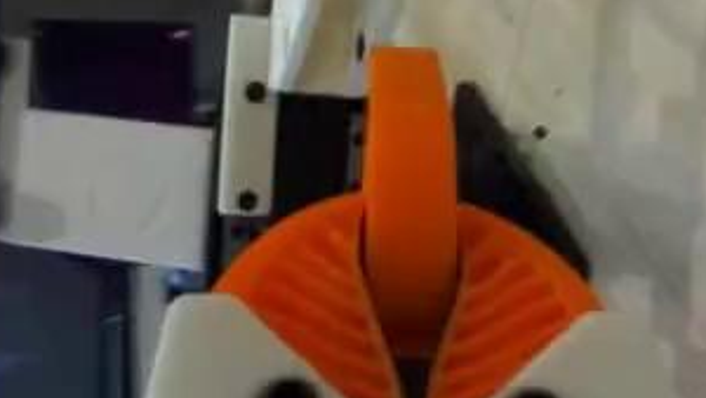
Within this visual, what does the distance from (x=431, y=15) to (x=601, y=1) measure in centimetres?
25.2

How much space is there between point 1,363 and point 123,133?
278.3 cm

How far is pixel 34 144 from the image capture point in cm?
35.3

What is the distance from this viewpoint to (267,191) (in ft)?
1.051

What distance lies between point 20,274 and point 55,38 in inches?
51.80

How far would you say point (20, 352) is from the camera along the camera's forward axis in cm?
289.7

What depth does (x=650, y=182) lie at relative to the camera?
15.30 inches

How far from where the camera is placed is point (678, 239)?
0.370 meters

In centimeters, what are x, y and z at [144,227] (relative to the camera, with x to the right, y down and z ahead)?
(-8.2, 1.1, 34.4)

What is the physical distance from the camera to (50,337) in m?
2.941

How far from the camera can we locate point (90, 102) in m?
2.086

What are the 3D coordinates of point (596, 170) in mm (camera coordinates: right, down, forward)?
(125, -15, 435)

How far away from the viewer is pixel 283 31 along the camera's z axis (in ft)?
1.011

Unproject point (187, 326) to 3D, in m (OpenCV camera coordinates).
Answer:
(-0.030, 0.023, 0.159)

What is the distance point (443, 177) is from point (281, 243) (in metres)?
0.037

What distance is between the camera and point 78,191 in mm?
350
